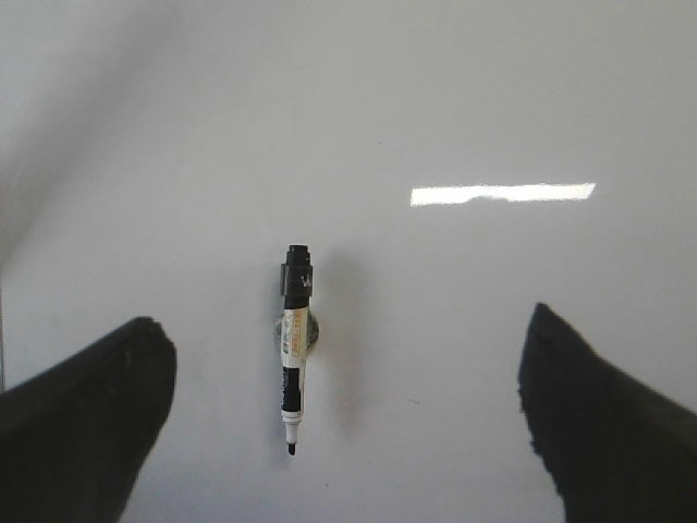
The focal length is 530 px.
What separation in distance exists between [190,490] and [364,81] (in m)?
0.316

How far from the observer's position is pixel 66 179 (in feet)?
1.277

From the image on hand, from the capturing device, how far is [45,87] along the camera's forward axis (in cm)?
39.2

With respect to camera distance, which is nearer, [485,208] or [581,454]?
[581,454]

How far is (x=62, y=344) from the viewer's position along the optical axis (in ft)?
1.268

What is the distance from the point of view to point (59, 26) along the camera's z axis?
1.285ft

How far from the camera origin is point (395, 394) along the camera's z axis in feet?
1.236

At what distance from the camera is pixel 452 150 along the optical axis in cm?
37.8

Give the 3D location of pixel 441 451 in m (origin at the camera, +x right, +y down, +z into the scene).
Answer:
(0.064, 0.150, 0.375)

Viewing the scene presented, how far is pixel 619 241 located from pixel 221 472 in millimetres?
321

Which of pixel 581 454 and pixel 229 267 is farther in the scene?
pixel 229 267

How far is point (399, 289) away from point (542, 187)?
0.123 m

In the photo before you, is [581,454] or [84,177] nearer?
[581,454]

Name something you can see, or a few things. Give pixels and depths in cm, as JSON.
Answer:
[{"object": "whiteboard", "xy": [490, 327], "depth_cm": 37.4}]

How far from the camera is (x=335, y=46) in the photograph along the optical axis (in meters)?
0.383

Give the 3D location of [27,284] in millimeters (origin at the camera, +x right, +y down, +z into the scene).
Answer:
(-232, 34, 389)

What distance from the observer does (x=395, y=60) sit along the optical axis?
1.250ft

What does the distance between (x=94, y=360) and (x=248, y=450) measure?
1.053 feet
